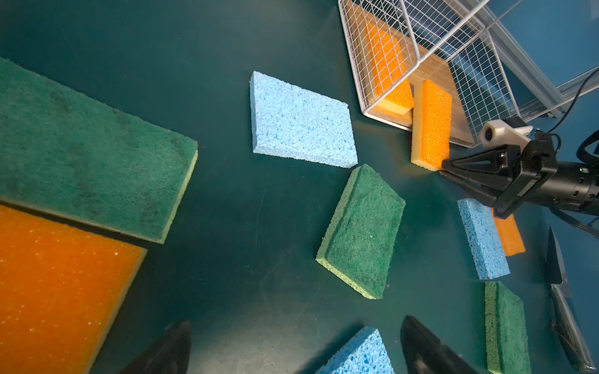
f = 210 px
the spot at pixel x=413, y=93 range from camera (millimetres) ... 336
viewer distance to the spot at pixel x=97, y=293 (millimetres) ... 109
less depth (the spot at pixel x=502, y=315 vs the spot at pixel x=216, y=309) ... spot at pixel x=216, y=309
